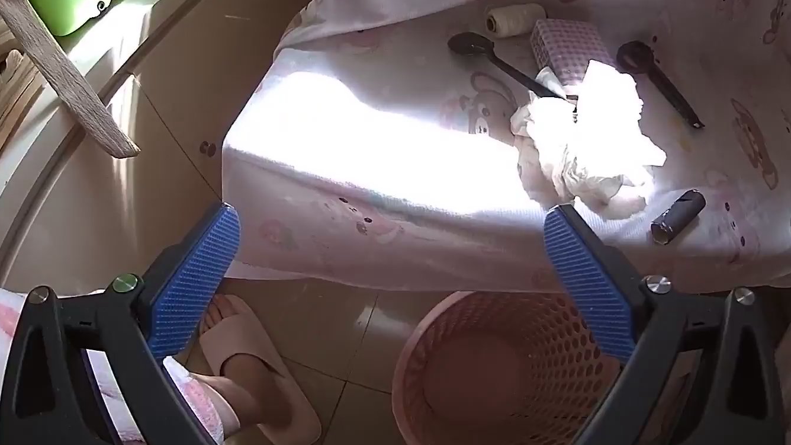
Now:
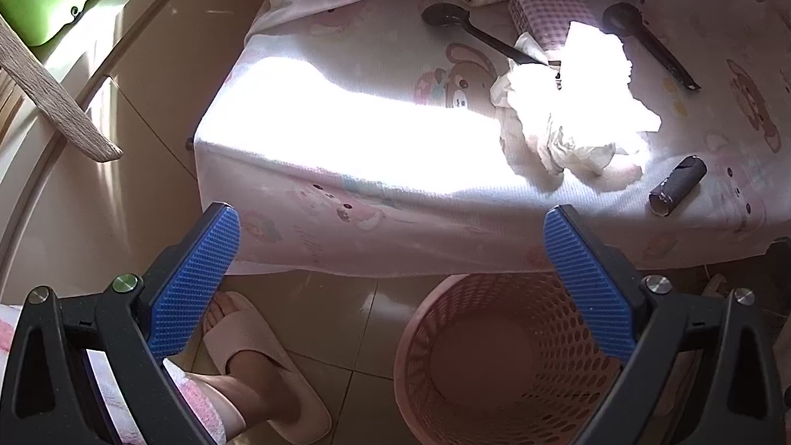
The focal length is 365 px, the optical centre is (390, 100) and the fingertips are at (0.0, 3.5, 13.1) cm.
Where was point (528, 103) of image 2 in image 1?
[545, 133]
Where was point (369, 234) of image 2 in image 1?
[384, 248]
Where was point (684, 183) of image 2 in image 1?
[683, 215]
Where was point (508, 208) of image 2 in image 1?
[522, 230]
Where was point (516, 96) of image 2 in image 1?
[534, 127]
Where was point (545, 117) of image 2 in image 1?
[561, 148]
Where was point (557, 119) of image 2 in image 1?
[572, 150]
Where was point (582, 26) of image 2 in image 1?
[599, 65]
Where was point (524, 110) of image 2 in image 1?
[541, 139]
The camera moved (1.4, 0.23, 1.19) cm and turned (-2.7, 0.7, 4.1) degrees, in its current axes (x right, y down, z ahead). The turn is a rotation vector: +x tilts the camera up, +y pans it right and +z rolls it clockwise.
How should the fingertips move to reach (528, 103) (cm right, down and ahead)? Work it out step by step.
In image 1: (545, 133)
Lens distortion: too large to triangulate
Depth ≈ 18.1 cm
Right of the camera ≈ 7.2 cm
Down from the camera ≈ 0.2 cm
Offset = (right, down, depth) - fingertips = (7.2, 0.2, 18.1) - (0.0, 3.5, 13.1) = (7.2, -3.3, 5.0) cm
If I closed now, would that point be between the fingertips? no
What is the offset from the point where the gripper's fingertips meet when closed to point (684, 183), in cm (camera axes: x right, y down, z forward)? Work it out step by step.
In image 1: (683, 215)
Lens distortion: too large to triangulate
Depth ≈ 15.0 cm
Right of the camera ≈ 16.4 cm
Down from the camera ≈ 4.6 cm
Offset = (right, down, depth) - fingertips = (16.4, 4.6, 15.0) - (0.0, 3.5, 13.1) = (16.4, 1.1, 1.9) cm
If I closed now, would that point be between the fingertips? no
